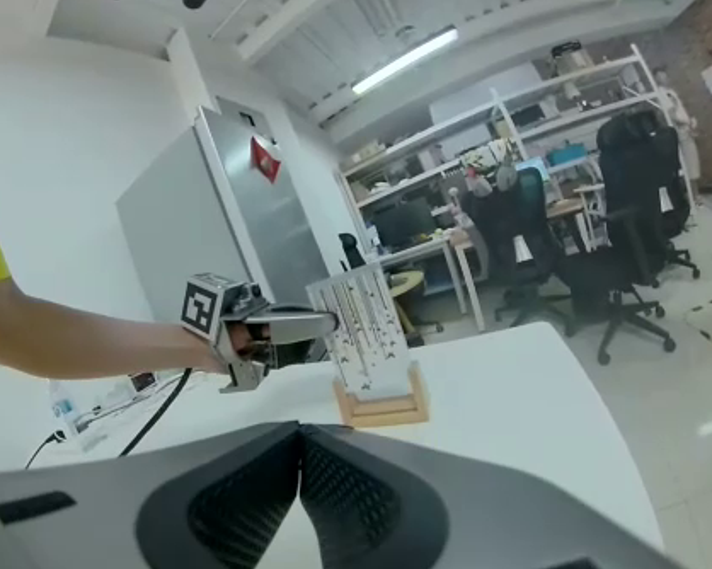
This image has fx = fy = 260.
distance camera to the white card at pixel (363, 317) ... 28 centimeters
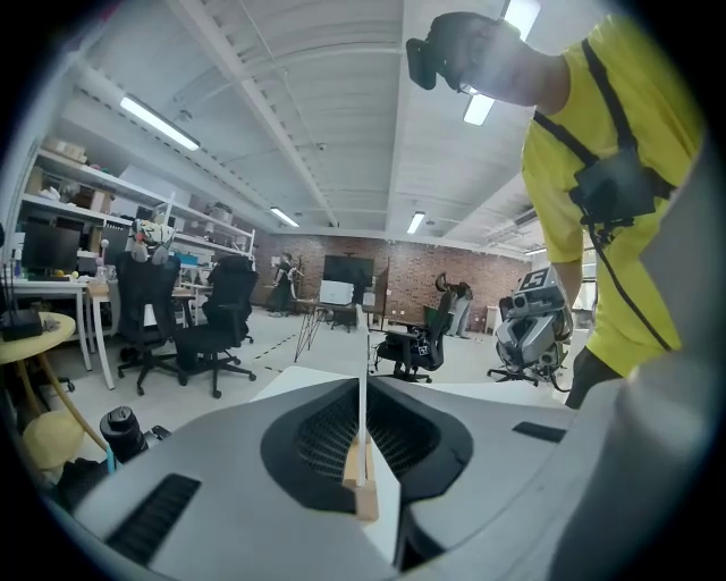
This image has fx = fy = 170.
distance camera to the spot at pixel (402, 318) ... 477 centimeters
